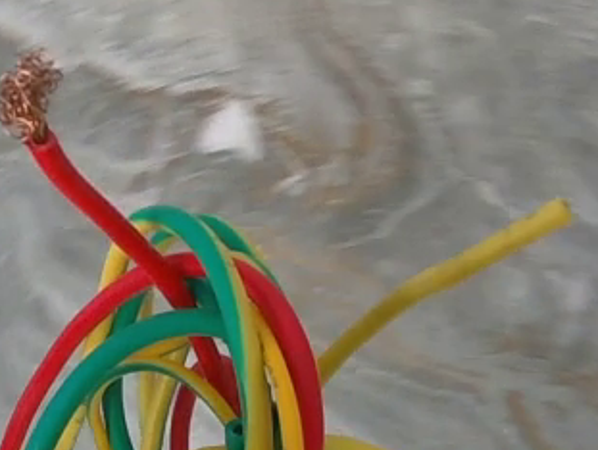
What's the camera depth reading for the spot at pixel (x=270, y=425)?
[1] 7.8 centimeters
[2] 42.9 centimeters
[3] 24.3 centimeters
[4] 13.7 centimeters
[1] 7.8 centimeters
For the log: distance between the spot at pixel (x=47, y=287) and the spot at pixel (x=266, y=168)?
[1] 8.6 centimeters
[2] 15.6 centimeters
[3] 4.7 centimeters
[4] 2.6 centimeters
[1] 8.6 centimeters
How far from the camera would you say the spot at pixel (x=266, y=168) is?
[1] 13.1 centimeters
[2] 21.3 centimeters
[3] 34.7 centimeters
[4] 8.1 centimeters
[2] 21.3 centimeters
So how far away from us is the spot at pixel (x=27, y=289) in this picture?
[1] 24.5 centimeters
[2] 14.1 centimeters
[1] 24.5 centimeters
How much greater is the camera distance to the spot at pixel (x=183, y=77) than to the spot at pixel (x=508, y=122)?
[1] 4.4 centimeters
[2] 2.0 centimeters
[1] 4.4 centimeters
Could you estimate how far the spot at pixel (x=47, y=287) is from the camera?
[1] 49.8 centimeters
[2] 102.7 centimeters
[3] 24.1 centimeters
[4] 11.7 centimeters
[3] 24.1 centimeters
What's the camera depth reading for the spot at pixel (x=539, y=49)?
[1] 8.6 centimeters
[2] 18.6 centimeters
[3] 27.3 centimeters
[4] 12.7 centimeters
[2] 18.6 centimeters
